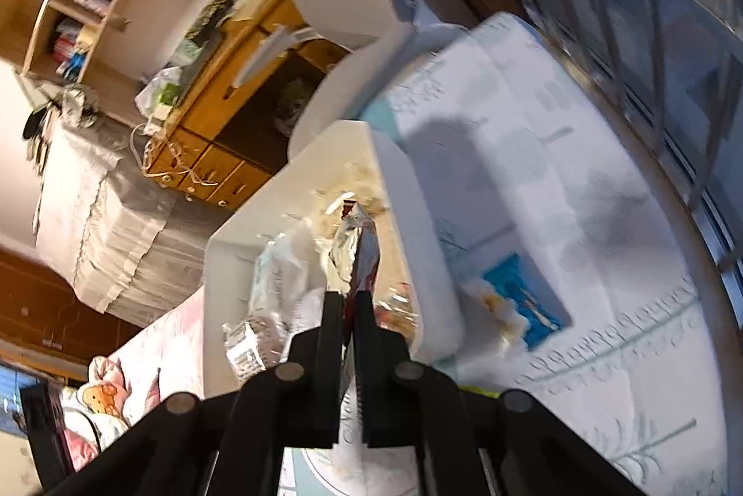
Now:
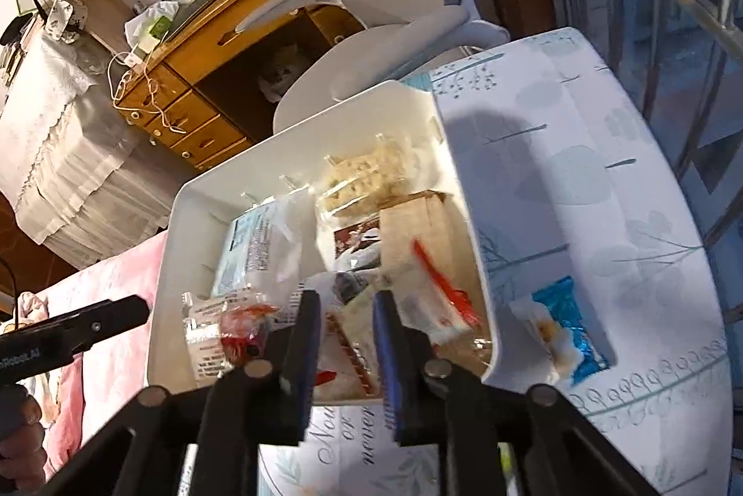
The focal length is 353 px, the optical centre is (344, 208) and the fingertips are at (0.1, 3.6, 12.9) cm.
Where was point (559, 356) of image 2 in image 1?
[506, 325]
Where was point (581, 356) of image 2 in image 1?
[527, 323]
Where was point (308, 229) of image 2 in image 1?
[312, 254]
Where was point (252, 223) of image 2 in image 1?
[268, 258]
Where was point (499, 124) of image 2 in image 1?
[447, 127]
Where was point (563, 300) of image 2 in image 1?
[504, 274]
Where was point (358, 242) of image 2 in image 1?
[347, 258]
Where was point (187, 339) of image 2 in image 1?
[229, 359]
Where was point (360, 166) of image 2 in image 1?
[339, 194]
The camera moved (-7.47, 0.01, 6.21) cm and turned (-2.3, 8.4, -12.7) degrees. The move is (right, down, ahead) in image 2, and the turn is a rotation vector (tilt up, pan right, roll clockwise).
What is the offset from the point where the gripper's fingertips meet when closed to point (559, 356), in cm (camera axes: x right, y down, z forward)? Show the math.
Match in image 1: (506, 325)
Lens distortion: too large to triangulate
Depth by eye ≈ 17.8 cm
Right of the camera ≈ 13.5 cm
Down from the camera ≈ 9.3 cm
From the fingertips = (right, down, depth) - fingertips = (13.5, 9.3, 17.8) - (0.1, 3.6, 12.9) = (13.4, 5.7, 4.9) cm
Between the fingers? no
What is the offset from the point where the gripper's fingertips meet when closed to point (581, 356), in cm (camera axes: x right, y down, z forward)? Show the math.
Match in image 1: (527, 323)
Lens distortion: too large to triangulate
Depth by eye ≈ 17.1 cm
Right of the camera ≈ 14.9 cm
Down from the camera ≈ 9.4 cm
From the fingertips = (right, down, depth) - fingertips = (14.9, 9.4, 17.1) - (0.1, 3.6, 12.9) = (14.8, 5.8, 4.2) cm
Between the fingers? no
